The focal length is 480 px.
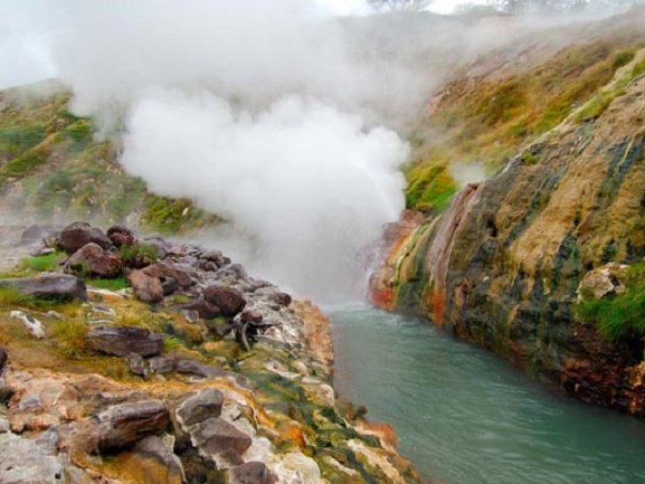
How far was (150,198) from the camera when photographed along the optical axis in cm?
4465

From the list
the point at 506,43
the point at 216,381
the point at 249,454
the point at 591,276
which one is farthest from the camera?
the point at 506,43

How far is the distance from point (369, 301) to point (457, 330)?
797cm

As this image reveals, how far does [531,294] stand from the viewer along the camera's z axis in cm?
1088

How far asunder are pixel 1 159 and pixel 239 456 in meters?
64.2

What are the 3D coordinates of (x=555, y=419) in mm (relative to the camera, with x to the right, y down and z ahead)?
(4155, 3178, 8615)

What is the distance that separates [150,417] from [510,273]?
9.88m

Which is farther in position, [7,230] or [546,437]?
[7,230]

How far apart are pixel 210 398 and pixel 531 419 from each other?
6.28 m

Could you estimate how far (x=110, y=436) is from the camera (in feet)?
13.5

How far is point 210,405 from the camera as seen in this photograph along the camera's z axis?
5.06 meters

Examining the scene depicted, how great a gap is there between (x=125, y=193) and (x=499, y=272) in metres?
41.8

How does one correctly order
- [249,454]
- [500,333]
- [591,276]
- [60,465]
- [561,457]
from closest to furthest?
1. [60,465]
2. [249,454]
3. [561,457]
4. [591,276]
5. [500,333]

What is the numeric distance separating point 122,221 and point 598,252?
42262 mm

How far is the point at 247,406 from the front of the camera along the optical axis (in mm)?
5669

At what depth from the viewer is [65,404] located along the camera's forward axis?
181 inches

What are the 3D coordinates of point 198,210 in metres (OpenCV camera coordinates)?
(-10.15, -2.56, 38.86)

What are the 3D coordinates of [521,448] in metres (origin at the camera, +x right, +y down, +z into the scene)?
(3.18, 3.31, 7.69)

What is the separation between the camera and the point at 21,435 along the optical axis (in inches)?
159

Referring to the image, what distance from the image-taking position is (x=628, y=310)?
841 centimetres

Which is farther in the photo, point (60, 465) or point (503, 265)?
point (503, 265)

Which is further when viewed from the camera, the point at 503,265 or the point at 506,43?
the point at 506,43

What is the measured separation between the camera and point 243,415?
5430 millimetres
